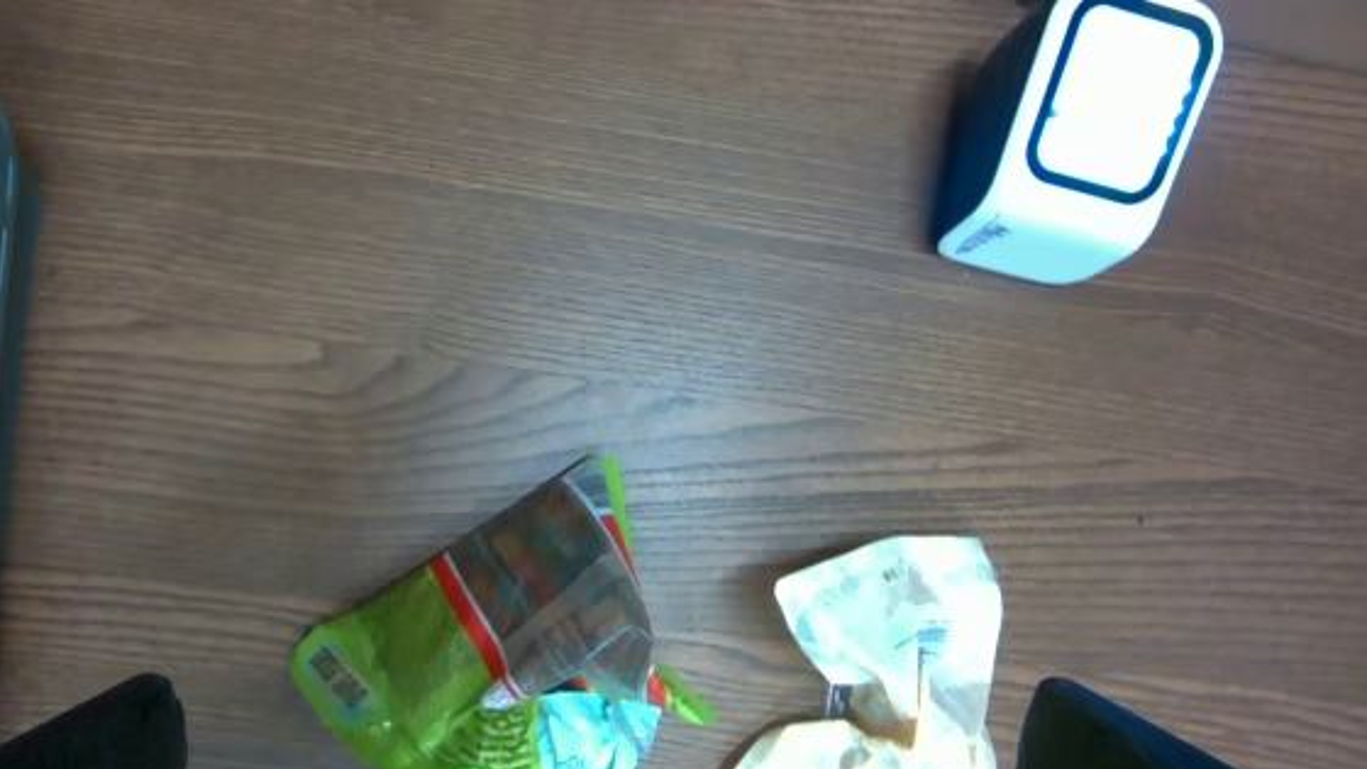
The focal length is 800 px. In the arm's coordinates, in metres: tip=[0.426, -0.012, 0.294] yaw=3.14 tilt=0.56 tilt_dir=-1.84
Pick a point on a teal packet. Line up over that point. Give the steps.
Teal packet: at (594, 731)
Going straight down, the gripper lands at: (491, 566)
Error right in the picture: about 0.044 m
Error up in the picture: about -0.070 m
Picture right, in the arm's axes = (cos(yaw), sin(yaw)) = (cos(3.14), sin(3.14)) = (-1.000, 0.002)
Picture up, in the arm's axes = (-sin(yaw), cos(yaw)) = (-0.002, -1.000)
Move = error right * picture right + error up * picture up = 0.044 * (-1.000, 0.002) + (-0.070) * (-0.002, -1.000) = (-0.044, 0.070) m
New position = tip + move = (0.426, -0.012) + (-0.044, 0.070) = (0.382, 0.058) m
Distance to move = sqrt((-0.044)^2 + 0.070^2) = 0.083 m
Lined up to begin with (within 0.02 m)? 0.083 >= 0.02, so no
